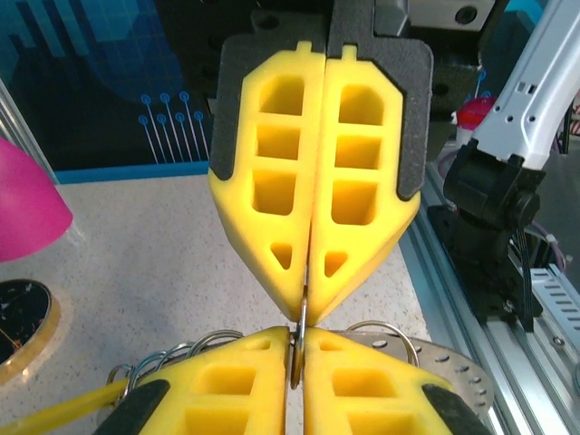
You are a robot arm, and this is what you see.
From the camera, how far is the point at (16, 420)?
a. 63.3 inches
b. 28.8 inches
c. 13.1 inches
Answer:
c.
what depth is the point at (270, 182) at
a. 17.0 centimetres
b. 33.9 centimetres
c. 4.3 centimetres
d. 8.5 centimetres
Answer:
d.
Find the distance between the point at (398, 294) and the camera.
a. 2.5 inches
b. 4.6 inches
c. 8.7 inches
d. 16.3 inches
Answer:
d.
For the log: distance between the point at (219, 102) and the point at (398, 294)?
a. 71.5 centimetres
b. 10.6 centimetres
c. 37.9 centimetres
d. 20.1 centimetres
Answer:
c.
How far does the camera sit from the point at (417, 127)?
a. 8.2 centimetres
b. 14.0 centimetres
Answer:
a.
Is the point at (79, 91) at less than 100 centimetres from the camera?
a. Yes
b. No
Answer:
a.
